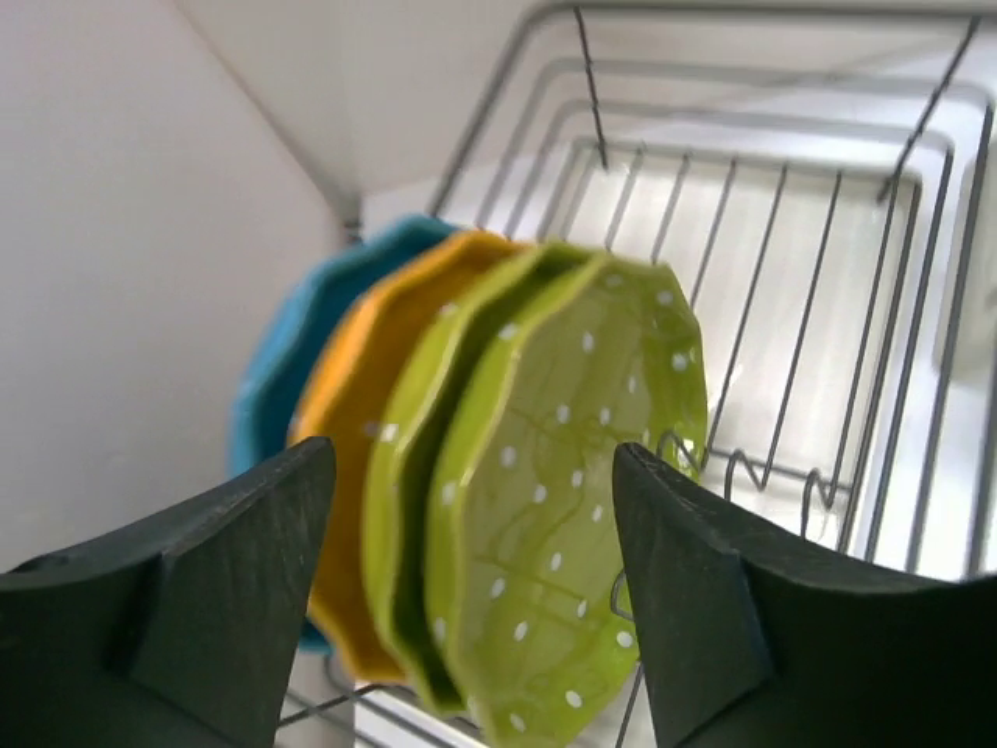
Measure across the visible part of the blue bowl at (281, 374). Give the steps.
Real span ~ 10.9 cm
Edges: (229, 444), (407, 217)
Span in the image = sqrt((407 - 229)**2 + (444 - 217)**2) = 288 px
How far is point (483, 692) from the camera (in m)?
0.205
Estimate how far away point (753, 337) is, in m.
0.357
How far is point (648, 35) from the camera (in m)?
0.367
